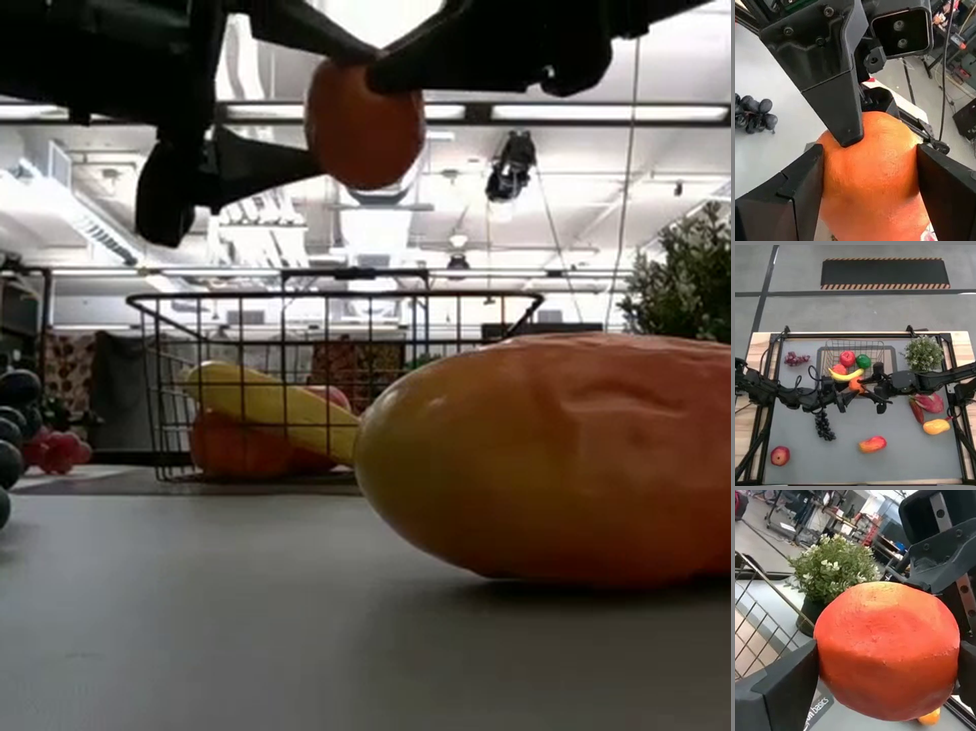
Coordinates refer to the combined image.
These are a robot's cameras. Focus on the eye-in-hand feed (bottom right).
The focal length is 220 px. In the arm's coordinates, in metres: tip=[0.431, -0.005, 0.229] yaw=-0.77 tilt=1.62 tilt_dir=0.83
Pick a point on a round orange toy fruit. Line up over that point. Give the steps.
Round orange toy fruit: at (886, 650)
Going straight down, the gripper lands at: (888, 650)
Gap right in the picture ≈ -0.010 m
Gap up in the picture ≈ -0.022 m
Picture right, in the arm's axes = (cos(yaw), sin(yaw)) = (cos(-0.77), sin(-0.77)) = (0.718, -0.696)
Picture up, in the arm's axes = (-sin(yaw), cos(yaw)) = (0.696, 0.718)
Move = gap right × picture right + gap up × picture up = -0.010 × (0.718, -0.696) + (-0.022) × (0.696, 0.718) = (-0.022, -0.009) m
Goal = tip + move = (0.431, -0.005) + (-0.022, -0.009) = (0.409, -0.014) m
Length of the move = √((-0.022)² + (-0.009)²) = 0.024 m
Lined up before moving (within 0.02 m)? 0.024 ≥ 0.02, so no
